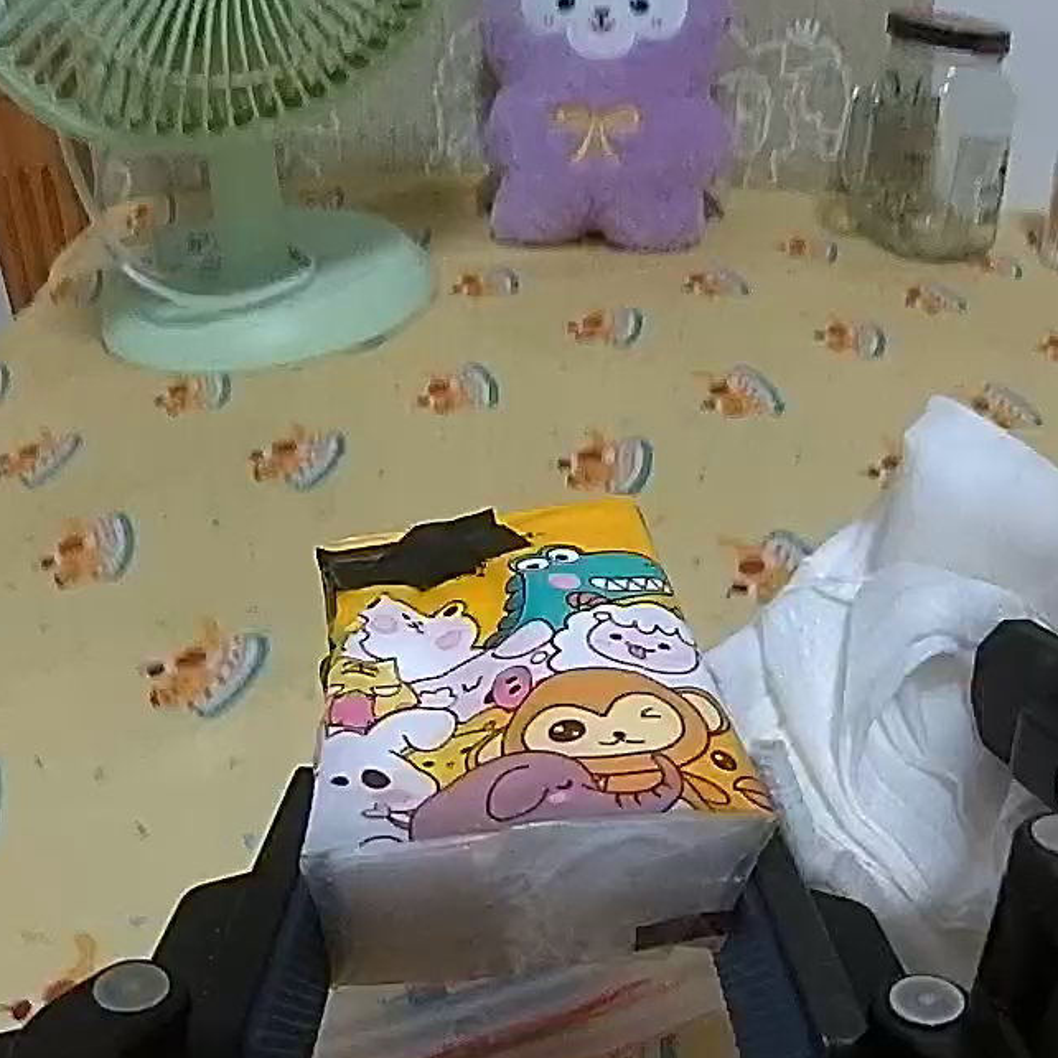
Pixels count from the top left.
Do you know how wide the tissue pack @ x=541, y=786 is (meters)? 0.046 m.
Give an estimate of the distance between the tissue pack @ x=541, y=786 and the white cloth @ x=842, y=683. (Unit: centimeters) 4.7 cm.
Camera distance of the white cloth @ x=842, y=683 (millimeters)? 125 mm.
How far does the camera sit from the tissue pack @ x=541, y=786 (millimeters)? 100 mm.
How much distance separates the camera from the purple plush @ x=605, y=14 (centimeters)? 49.1 cm.
